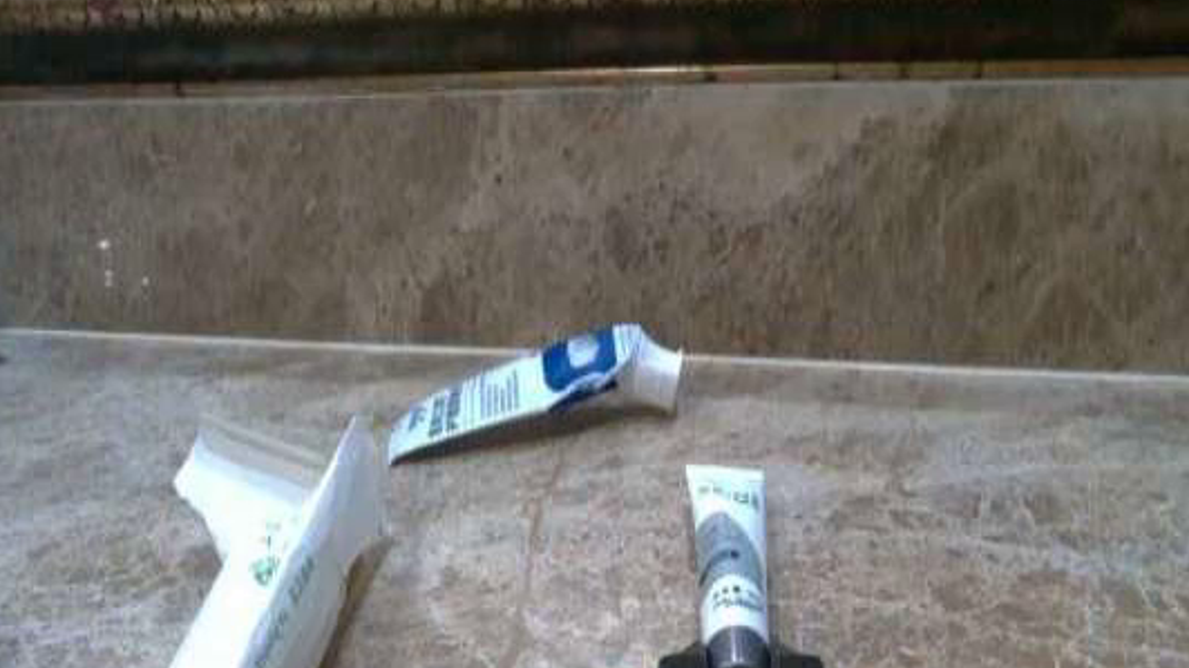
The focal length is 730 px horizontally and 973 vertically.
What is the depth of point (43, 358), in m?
0.496
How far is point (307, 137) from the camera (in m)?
0.459
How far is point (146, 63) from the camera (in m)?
0.462
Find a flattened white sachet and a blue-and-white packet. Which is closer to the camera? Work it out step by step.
Flattened white sachet: pixel (246, 651), depth: about 18.4 cm
Blue-and-white packet: pixel (535, 385), depth: about 37.4 cm
Compare the depths: 18.4 < 37.4
Answer: flattened white sachet
